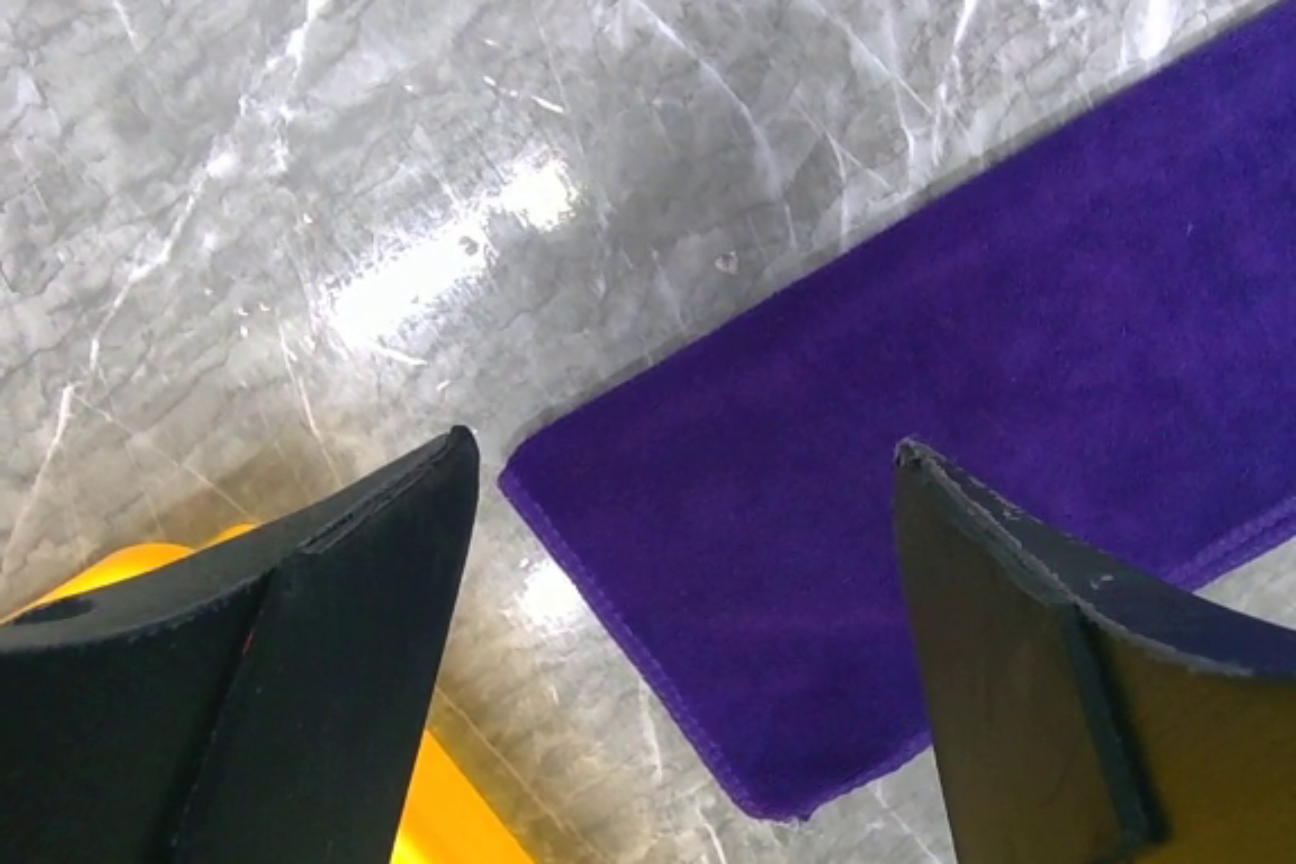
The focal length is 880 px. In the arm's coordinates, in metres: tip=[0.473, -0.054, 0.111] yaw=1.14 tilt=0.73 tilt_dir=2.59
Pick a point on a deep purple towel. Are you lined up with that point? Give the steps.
Deep purple towel: pixel (1162, 327)
Where the gripper would land if lowered straight down: (660, 367)
Gap right in the picture ≈ 0.144 m
Gap up in the picture ≈ 0.011 m
Picture right, in the arm's axes = (cos(yaw), sin(yaw)) = (cos(1.14), sin(1.14)) = (0.418, 0.909)
Picture up, in the arm's axes = (-sin(yaw), cos(yaw)) = (-0.909, 0.418)
Move = gap right × picture right + gap up × picture up = 0.144 × (0.418, 0.909) + 0.011 × (-0.909, 0.418) = (0.050, 0.135) m
Target = tip + move = (0.473, -0.054) + (0.050, 0.135) = (0.523, 0.081) m
Distance to move = √(0.050² + 0.135²) = 0.144 m
Lined up (within 0.02 m)? 0.144 ≥ 0.02, so no
